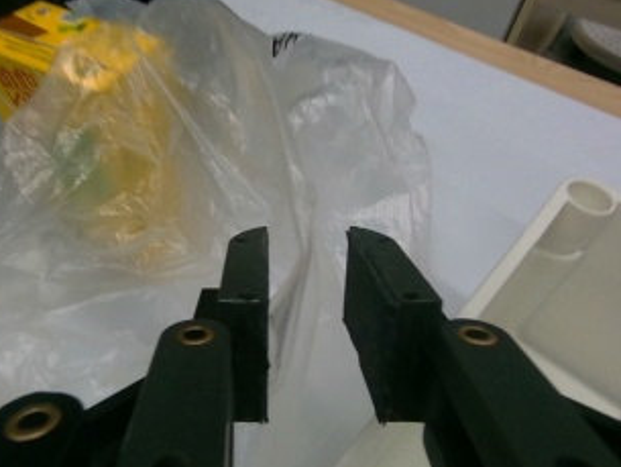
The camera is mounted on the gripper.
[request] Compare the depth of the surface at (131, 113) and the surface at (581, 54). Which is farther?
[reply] The surface at (581, 54).
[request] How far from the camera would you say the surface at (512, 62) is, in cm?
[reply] 44.1 cm.
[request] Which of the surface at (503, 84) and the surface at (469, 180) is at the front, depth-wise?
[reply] The surface at (469, 180).
